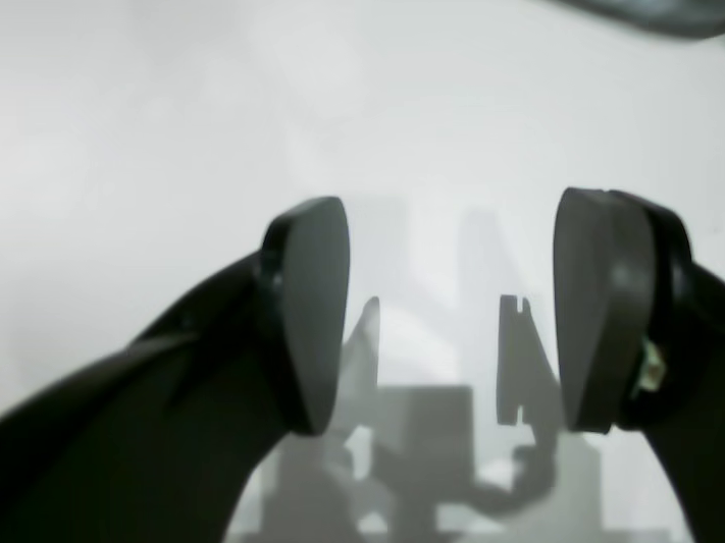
The camera's distance to the point at (534,157) comes out to 22.1 centimeters.
In this photo, of the point at (552,535) and the point at (73,108), the one closer to the camera is the point at (552,535).
The point at (596,144) has a depth from the camera of 21.6 centimeters.
The distance between the lens and the point at (534,426) is 21.6 centimeters.
The actual distance between the point at (596,144) and the point at (534,426) is close to 11.9 centimeters.
In this image, the depth of the point at (333,129) is roughly 23.8 centimeters.
The point at (693,162) has a depth from the camera of 20.7 centimeters.
The 3D distance between the point at (534,157) and the point at (693,162) comes to 6.5 centimeters.
